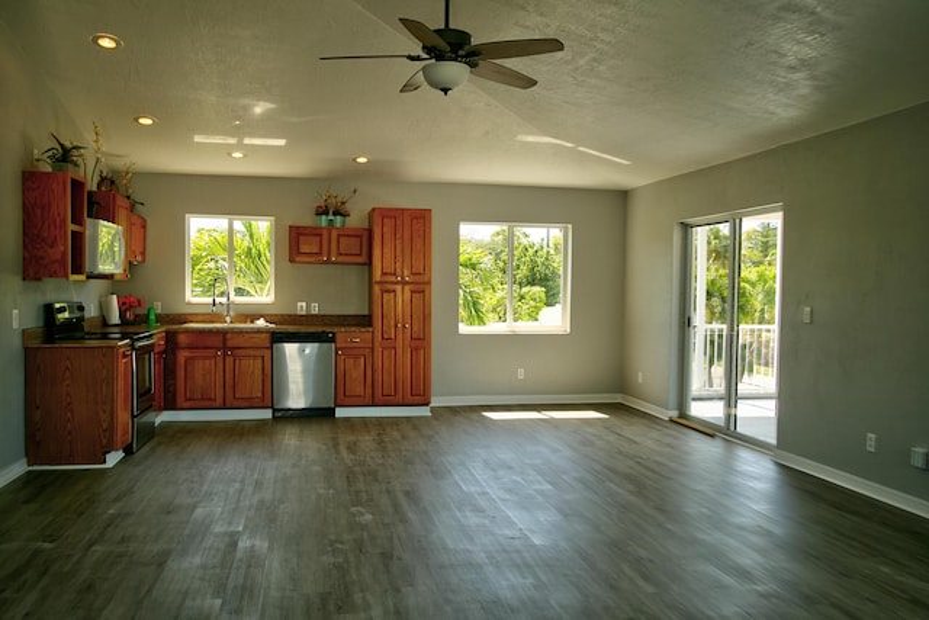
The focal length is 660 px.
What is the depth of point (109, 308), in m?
6.484
